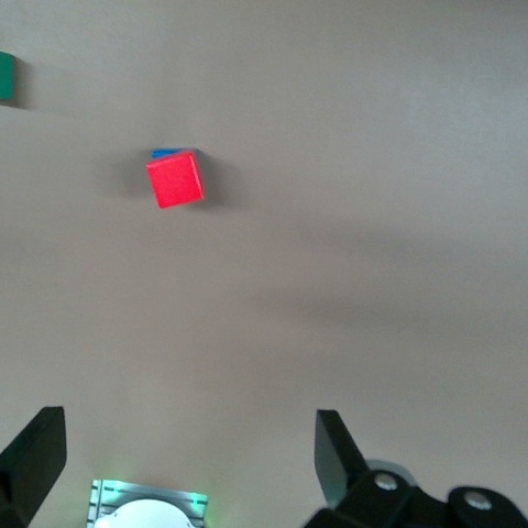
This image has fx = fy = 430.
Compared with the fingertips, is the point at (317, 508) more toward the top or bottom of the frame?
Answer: Bottom.
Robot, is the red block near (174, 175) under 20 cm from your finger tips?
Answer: No.
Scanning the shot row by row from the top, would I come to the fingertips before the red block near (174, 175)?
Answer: No.
